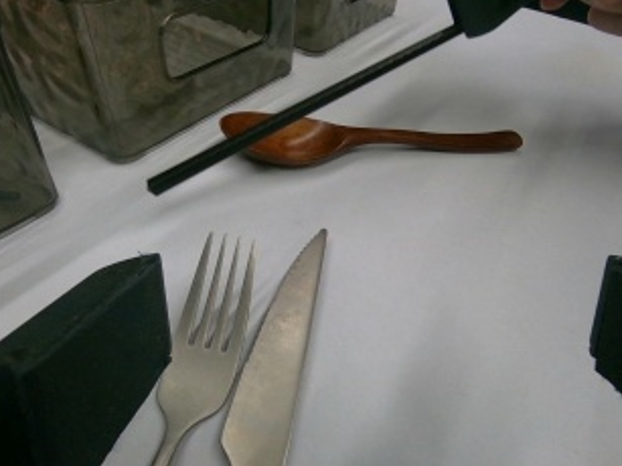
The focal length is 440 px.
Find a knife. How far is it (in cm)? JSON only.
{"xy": [258, 426], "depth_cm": 13.7}
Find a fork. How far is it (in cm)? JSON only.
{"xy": [199, 375], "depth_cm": 14.7}
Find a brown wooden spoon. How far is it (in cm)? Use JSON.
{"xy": [313, 140], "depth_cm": 23.4}
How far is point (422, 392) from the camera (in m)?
0.16
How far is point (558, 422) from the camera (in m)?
0.15
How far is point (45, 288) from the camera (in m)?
0.16
